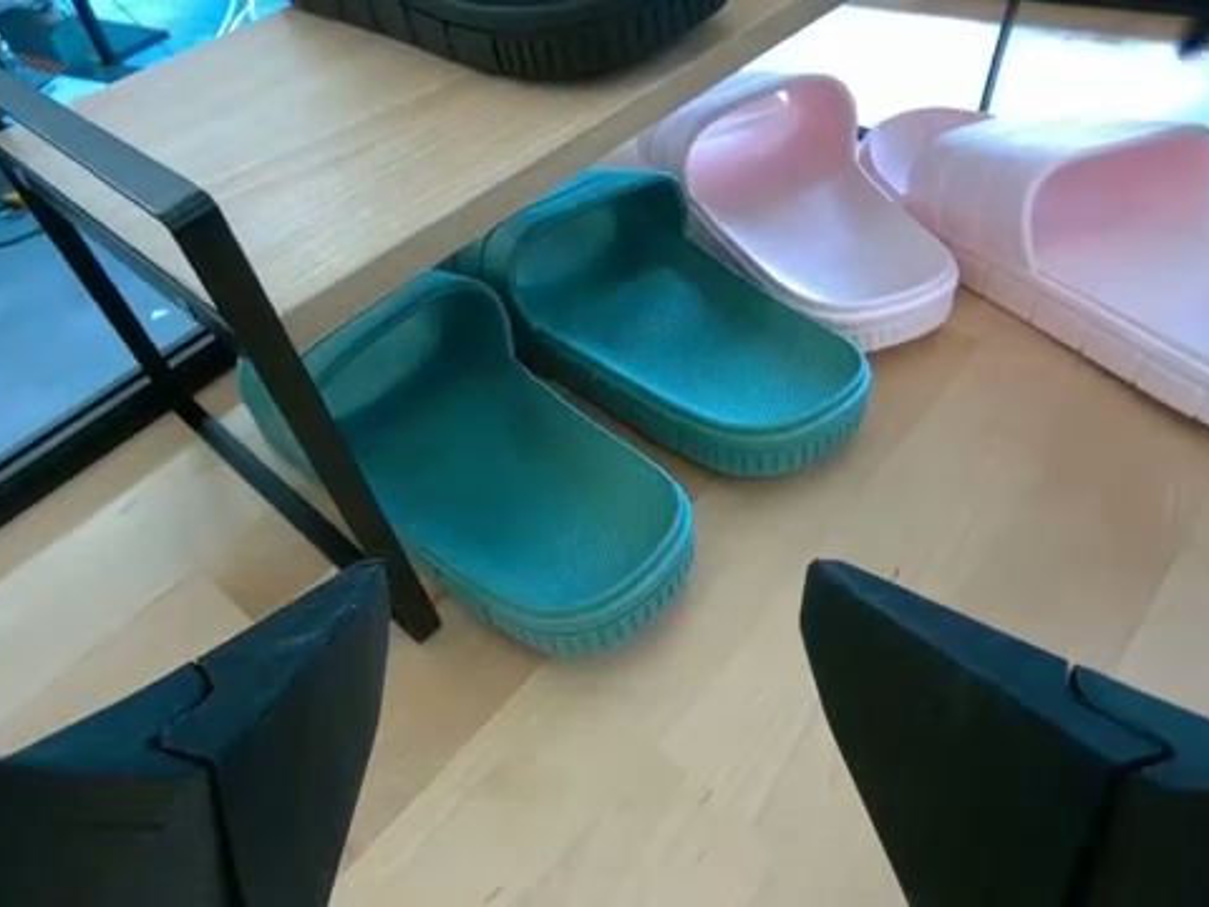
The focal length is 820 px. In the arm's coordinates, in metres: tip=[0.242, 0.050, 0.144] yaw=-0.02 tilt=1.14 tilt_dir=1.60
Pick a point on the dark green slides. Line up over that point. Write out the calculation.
Dark green slides: pixel (570, 432)
Going straight down, the gripper lands: below the picture
Offset right in the picture ~ 0.003 m
Offset up in the picture ~ 0.169 m
Picture right, in the arm's axes = (cos(yaw), sin(yaw)) = (cos(-0.02), sin(-0.02)) = (1.000, -0.020)
Picture up, in the arm's axes = (-sin(yaw), cos(yaw)) = (0.020, 1.000)
Move = offset right * picture right + offset up * picture up = 0.003 * (1.000, -0.020) + 0.169 * (0.020, 1.000) = (0.006, 0.169) m
Goal = tip + move = (0.242, 0.050) + (0.006, 0.169) = (0.248, 0.219) m
Distance to move = sqrt(0.006**2 + 0.169**2) = 0.169 m
Lined up before the move (within 0.02 m)? 0.169 >= 0.02, so no
